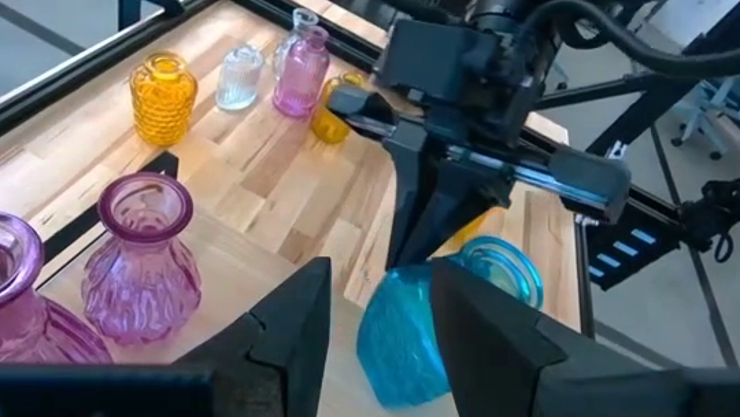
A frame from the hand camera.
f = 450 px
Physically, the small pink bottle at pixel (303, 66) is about 13.1 cm in length.
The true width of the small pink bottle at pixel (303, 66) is 5.7 cm.
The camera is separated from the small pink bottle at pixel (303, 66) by 61.1 cm.
